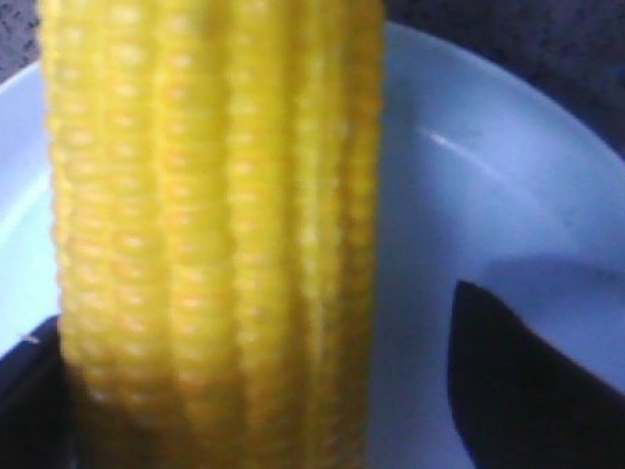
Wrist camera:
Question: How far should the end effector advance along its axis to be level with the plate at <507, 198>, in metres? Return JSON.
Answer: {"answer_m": 0.02}

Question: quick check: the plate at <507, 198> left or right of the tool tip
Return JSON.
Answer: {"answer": "right"}

